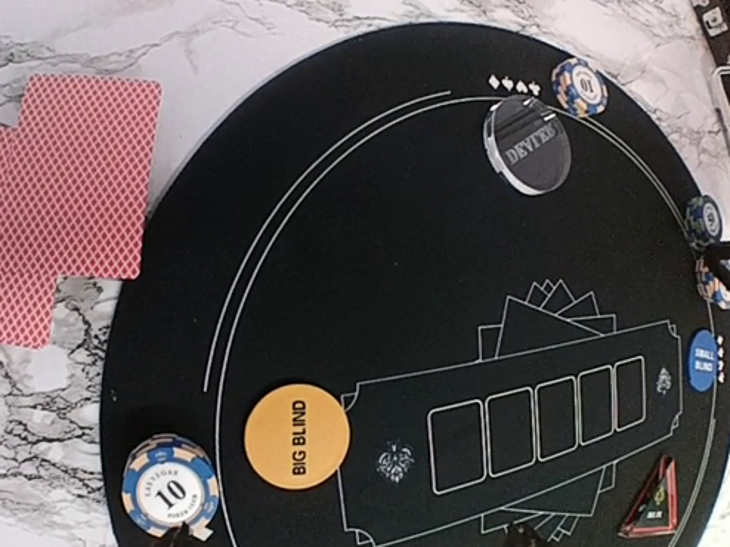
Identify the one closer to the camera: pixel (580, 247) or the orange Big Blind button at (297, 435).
orange Big Blind button at (297, 435)
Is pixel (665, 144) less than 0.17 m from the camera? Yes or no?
no
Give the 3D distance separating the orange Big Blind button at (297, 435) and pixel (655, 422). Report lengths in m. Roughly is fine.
0.26
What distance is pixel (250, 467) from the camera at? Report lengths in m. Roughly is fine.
0.21
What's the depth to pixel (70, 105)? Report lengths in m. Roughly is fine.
0.18
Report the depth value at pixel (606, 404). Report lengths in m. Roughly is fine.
0.29
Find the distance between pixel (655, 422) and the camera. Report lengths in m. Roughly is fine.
0.31
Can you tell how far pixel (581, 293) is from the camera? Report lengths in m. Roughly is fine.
0.29
